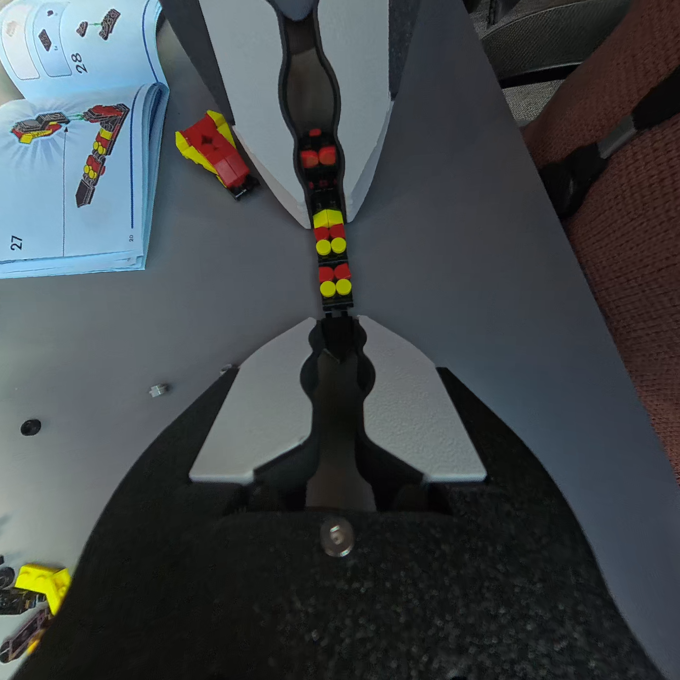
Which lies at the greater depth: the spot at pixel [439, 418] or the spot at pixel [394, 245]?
The spot at pixel [394, 245]
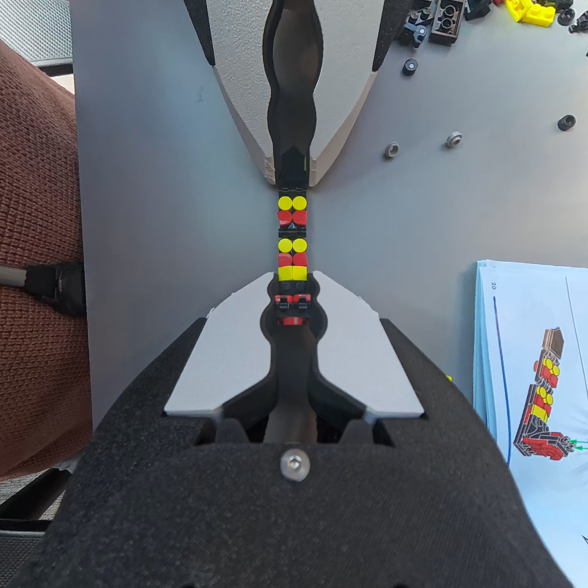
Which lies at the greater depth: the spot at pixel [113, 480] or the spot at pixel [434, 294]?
The spot at pixel [434, 294]
